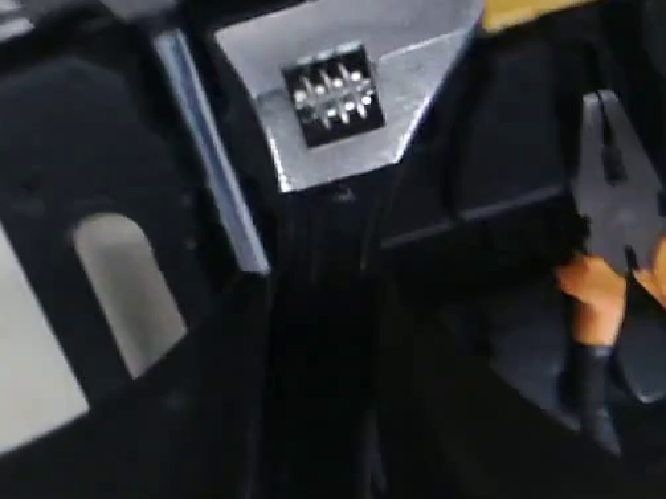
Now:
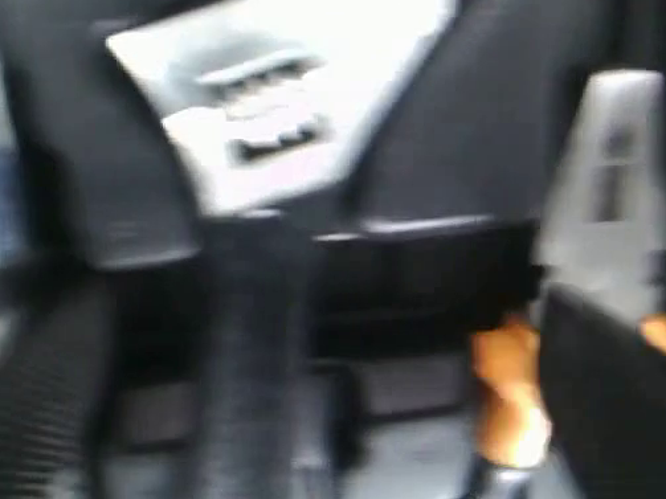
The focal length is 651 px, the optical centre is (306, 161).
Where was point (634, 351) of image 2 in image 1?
on the gripper
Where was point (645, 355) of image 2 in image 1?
on the gripper
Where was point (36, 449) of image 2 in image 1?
on the gripper
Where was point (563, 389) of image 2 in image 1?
on the gripper
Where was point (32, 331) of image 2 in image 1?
on the gripper
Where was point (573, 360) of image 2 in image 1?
on the gripper
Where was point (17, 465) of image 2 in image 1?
on the gripper
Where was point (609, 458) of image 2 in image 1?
on the gripper
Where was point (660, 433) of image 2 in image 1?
on the gripper
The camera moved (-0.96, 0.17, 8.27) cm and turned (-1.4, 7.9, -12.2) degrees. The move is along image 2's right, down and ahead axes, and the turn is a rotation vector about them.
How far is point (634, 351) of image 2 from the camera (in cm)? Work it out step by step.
Match in image 1: it moves with the camera, so can't triangulate
Depth ≈ 9.1 cm
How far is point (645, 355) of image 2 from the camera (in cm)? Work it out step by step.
Match in image 1: it moves with the camera, so can't triangulate
Depth ≈ 9.0 cm
